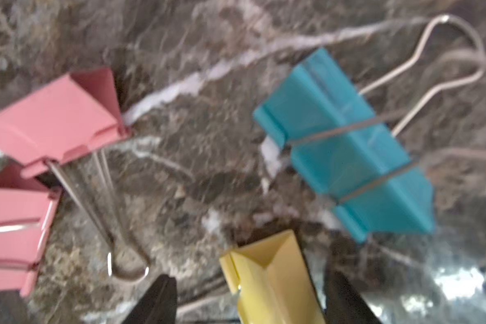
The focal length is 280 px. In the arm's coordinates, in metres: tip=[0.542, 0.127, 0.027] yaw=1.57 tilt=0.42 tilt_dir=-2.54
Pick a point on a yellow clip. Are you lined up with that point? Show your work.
Yellow clip: pixel (277, 303)
Where the gripper would land: (247, 290)
Offset right in the picture ≈ 0.011 m
Offset up in the picture ≈ 0.002 m
Picture right, in the arm's axes = (cos(yaw), sin(yaw)) = (cos(1.57), sin(1.57)) = (0.001, 1.000)
Picture up, in the arm's axes = (-sin(yaw), cos(yaw)) = (-1.000, 0.001)
Move = offset right × picture right + offset up × picture up = 0.011 × (0.001, 1.000) + 0.002 × (-1.000, 0.001) = (-0.002, 0.011) m
Target = tip + move = (0.542, 0.127) + (-0.002, 0.011) = (0.540, 0.138) m
Length of the move = √((-0.002)² + 0.011²) = 0.011 m
Lined up (within 0.02 m)? 0.011 < 0.02, so yes
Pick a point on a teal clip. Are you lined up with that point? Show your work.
Teal clip: pixel (344, 142)
Where the gripper would land: (247, 290)
Offset right in the picture ≈ 0.028 m
Offset up in the picture ≈ 0.051 m
Picture right, in the arm's axes = (cos(yaw), sin(yaw)) = (cos(1.57), sin(1.57)) = (0.001, 1.000)
Picture up, in the arm's axes = (-sin(yaw), cos(yaw)) = (-1.000, 0.001)
Move = offset right × picture right + offset up × picture up = 0.028 × (0.001, 1.000) + 0.051 × (-1.000, 0.001) = (-0.051, 0.028) m
Target = tip + move = (0.542, 0.127) + (-0.051, 0.028) = (0.491, 0.155) m
Length of the move = √((-0.051)² + 0.028²) = 0.058 m
Lined up (within 0.02 m)? 0.058 ≥ 0.02, so no
